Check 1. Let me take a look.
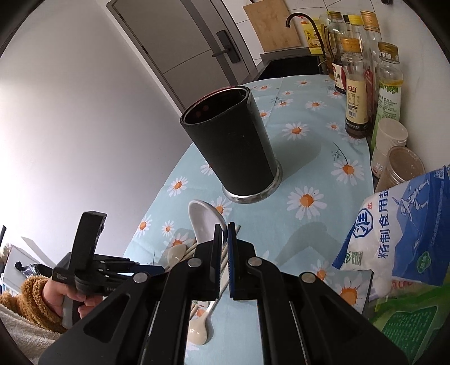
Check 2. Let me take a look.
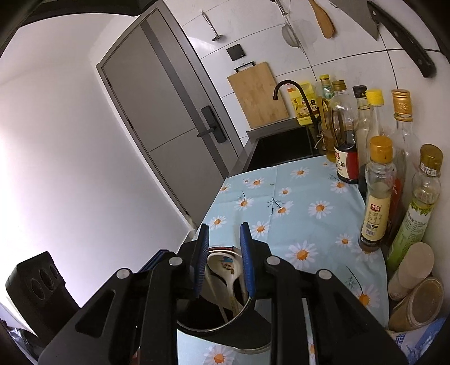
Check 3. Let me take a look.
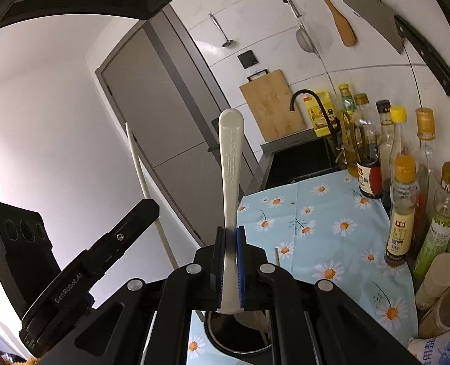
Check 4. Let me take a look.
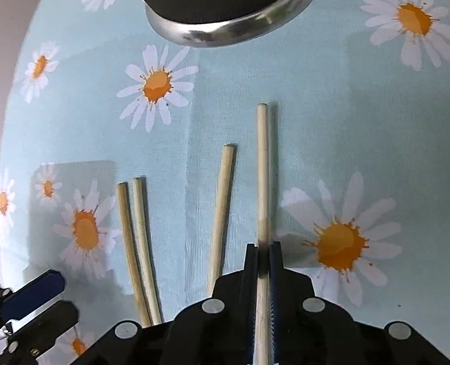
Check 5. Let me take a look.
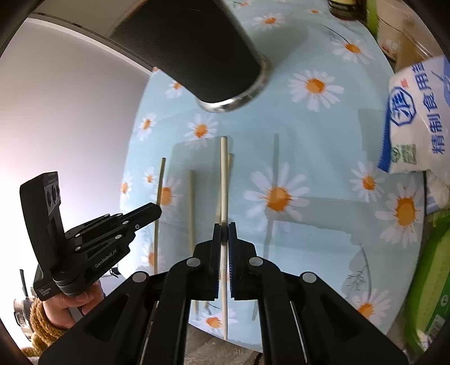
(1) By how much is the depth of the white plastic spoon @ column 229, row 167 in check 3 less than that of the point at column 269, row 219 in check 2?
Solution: 297 mm
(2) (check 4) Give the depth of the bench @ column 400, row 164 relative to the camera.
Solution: 112 mm
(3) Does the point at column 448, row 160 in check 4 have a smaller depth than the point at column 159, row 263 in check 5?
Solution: yes
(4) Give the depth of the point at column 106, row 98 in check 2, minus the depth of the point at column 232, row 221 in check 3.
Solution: 1090 mm
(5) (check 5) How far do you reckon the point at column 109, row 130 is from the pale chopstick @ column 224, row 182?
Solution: 1451 mm
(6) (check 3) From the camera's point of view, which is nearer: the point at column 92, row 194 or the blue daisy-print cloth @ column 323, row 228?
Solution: the blue daisy-print cloth @ column 323, row 228
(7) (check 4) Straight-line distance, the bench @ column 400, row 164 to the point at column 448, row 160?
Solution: 28 mm
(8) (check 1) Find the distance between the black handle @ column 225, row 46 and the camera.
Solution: 919 mm
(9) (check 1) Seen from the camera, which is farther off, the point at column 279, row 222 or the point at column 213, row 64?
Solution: the point at column 213, row 64
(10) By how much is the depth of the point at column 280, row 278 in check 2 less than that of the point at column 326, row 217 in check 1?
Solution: 151 mm
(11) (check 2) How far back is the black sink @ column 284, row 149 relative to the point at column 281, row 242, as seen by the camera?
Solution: 432 mm
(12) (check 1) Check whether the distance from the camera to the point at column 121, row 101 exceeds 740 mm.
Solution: yes
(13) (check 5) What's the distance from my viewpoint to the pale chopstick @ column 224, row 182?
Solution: 132 mm
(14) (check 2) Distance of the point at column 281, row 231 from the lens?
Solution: 368 mm
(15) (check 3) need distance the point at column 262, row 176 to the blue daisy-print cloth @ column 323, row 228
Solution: 470 mm
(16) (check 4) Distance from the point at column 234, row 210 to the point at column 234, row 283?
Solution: 49 mm
